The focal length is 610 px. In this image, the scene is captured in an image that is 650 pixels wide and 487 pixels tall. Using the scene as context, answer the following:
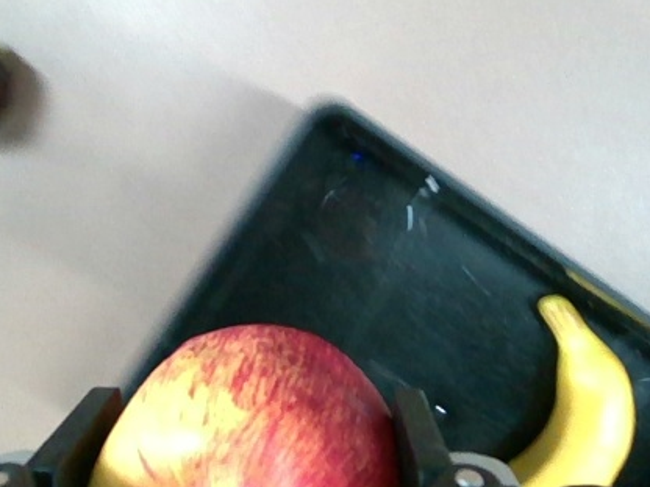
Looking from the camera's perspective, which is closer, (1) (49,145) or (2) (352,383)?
(2) (352,383)

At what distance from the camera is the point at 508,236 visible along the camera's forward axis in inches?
13.66

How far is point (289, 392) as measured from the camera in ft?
0.424

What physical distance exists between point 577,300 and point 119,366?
11.22 inches

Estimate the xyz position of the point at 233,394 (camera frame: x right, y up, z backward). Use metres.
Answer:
(-0.019, -0.031, -0.126)

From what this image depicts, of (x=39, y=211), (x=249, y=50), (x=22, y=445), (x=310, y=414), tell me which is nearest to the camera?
(x=310, y=414)

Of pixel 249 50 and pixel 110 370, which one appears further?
pixel 110 370

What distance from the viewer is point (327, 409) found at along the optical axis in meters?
0.130

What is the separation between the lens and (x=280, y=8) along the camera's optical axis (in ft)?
1.134

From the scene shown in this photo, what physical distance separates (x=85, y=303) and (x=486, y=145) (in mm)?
268

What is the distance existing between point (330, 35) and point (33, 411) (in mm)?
313

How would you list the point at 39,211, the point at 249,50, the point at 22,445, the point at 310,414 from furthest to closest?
the point at 22,445
the point at 39,211
the point at 249,50
the point at 310,414

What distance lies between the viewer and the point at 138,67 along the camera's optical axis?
35.8cm

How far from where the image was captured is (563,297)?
1.182 feet

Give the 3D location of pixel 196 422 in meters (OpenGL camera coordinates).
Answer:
(-0.026, -0.036, -0.122)

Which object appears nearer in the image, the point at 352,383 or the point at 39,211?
the point at 352,383

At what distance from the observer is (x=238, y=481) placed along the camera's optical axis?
0.118 meters

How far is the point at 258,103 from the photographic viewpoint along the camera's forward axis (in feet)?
1.169

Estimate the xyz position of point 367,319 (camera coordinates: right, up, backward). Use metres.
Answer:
(0.025, -0.045, -0.372)

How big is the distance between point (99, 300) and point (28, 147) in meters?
0.108

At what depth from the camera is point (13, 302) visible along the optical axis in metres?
0.391

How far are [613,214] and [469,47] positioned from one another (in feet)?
0.411
